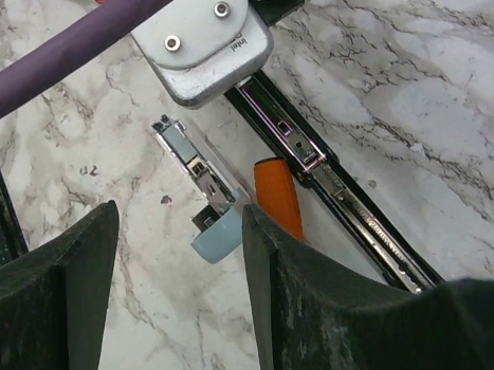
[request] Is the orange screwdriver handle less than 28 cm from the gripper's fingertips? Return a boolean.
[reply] True
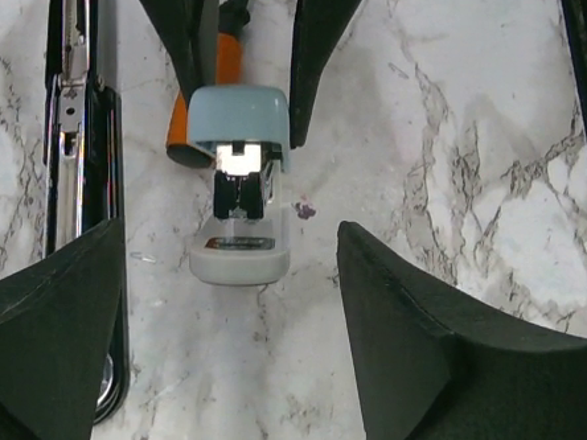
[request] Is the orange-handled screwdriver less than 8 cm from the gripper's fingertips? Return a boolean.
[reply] False
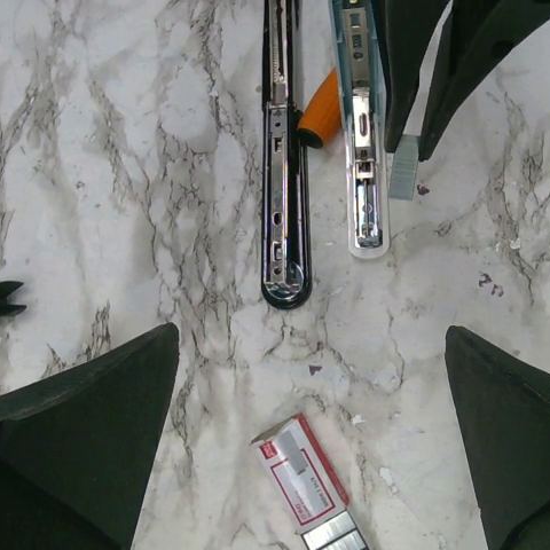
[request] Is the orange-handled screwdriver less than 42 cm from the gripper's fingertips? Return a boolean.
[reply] True
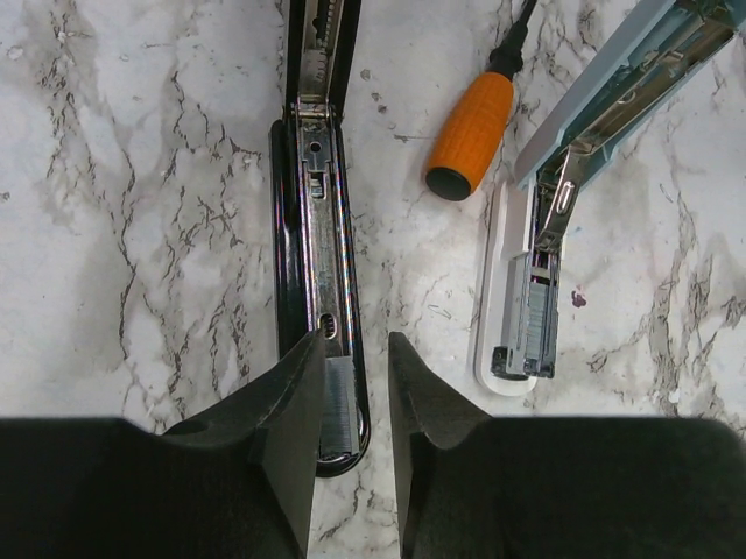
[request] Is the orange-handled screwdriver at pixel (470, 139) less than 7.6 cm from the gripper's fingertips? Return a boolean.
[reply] False
